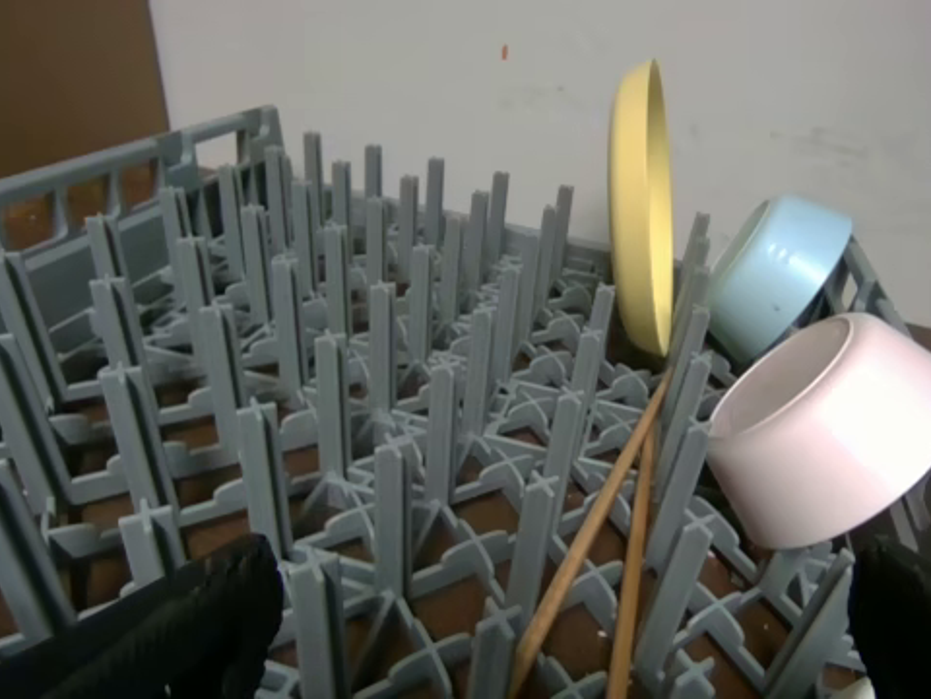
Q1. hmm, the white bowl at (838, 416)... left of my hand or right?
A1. From what I can see, right.

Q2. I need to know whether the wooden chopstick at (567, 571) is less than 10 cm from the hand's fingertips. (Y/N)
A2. N.

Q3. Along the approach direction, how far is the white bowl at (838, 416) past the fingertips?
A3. Estimated 0.135 m.

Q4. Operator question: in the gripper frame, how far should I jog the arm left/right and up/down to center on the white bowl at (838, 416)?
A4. To line the gripper up with the white bowl at (838, 416) in its own frame, it should move 0.109 m to the right and 0.057 m down.

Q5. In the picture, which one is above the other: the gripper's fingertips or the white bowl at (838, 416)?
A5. In the picture, the white bowl at (838, 416) is above the gripper's fingertips.

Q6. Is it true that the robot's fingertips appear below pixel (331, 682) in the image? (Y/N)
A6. N.

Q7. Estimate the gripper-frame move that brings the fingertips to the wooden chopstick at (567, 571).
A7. You'd move 0.004 m to the right, 0.121 m down and 0.120 m forward.

